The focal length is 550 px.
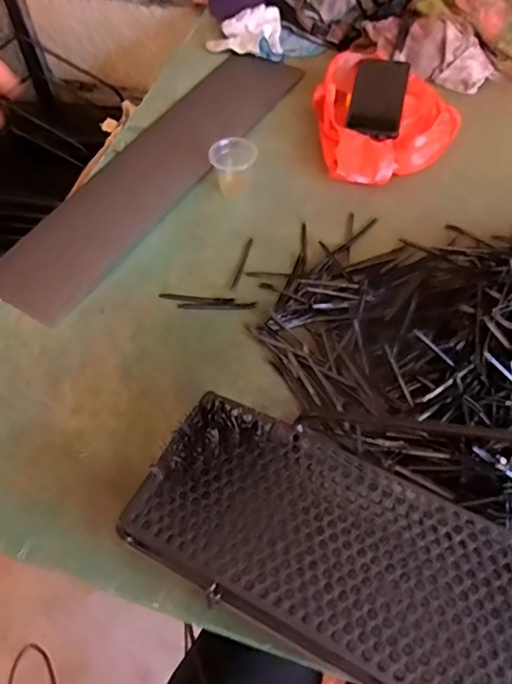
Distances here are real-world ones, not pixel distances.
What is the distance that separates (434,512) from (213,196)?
50.6 cm

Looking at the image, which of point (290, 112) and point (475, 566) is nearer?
point (475, 566)

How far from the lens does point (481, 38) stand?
845mm

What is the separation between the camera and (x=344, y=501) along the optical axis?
43.9cm

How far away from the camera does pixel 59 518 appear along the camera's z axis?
52.0cm

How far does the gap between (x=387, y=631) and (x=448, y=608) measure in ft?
0.15

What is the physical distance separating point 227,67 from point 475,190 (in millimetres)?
474

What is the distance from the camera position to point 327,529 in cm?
42.8

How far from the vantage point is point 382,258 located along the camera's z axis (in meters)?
0.68

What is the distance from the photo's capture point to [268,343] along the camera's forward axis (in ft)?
2.04

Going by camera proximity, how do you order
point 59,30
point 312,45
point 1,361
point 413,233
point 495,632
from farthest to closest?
point 59,30 > point 312,45 > point 413,233 > point 1,361 > point 495,632

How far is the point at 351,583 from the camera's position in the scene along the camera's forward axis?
404 mm

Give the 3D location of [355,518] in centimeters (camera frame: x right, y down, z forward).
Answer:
(7.9, 13.9, 43.1)

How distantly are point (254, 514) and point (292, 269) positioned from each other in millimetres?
344

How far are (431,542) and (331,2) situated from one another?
914 millimetres

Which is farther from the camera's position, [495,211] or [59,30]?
[59,30]

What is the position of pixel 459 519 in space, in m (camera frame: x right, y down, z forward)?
(0.159, 0.139, 0.426)

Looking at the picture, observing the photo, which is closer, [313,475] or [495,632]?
[495,632]

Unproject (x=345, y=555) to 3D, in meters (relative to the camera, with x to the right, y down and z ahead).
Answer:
(0.069, 0.163, 0.416)

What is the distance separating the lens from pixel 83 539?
1.665 feet

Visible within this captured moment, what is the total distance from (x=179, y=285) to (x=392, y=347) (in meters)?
0.27

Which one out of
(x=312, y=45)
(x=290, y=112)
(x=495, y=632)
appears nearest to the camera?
(x=495, y=632)

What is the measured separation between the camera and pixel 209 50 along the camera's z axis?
37.50 inches
